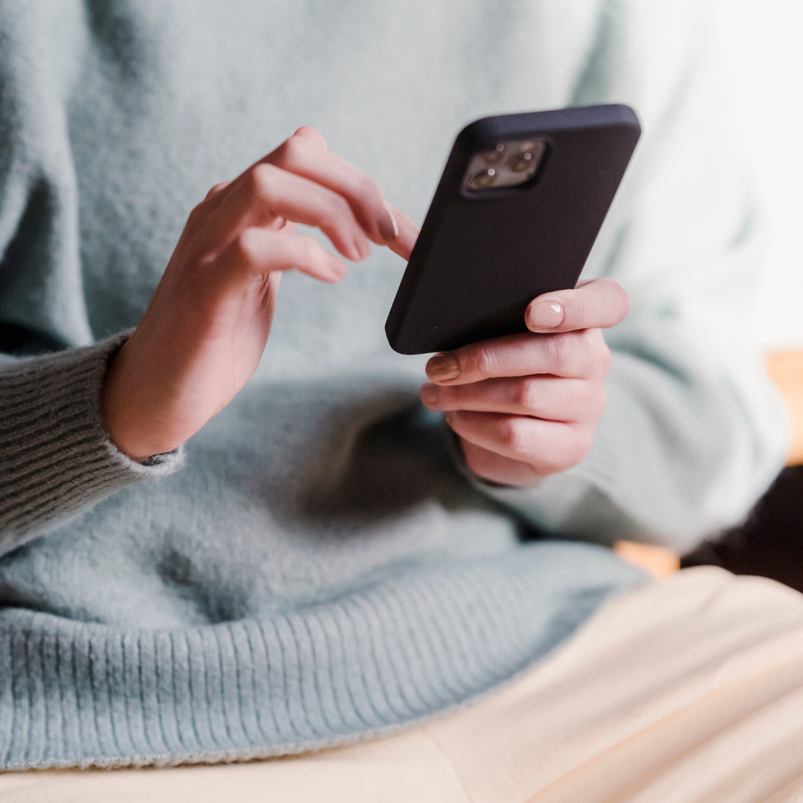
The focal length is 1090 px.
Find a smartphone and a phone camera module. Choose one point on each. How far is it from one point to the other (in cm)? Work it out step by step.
Smartphone: pixel (510, 222), depth ≈ 48.8 cm
Phone camera module: pixel (504, 166), depth ≈ 46.1 cm
Difference across the image ≈ 2.0 cm
Depth difference = 48.8 - 46.1 = 2.7 cm
Distance = sqrt(difference across the image^2 + depth difference^2) = sqrt(2.0^2 + 2.7^2) = 3.4 cm
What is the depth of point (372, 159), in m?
0.710
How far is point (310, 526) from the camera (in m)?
0.676
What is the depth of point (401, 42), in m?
0.712
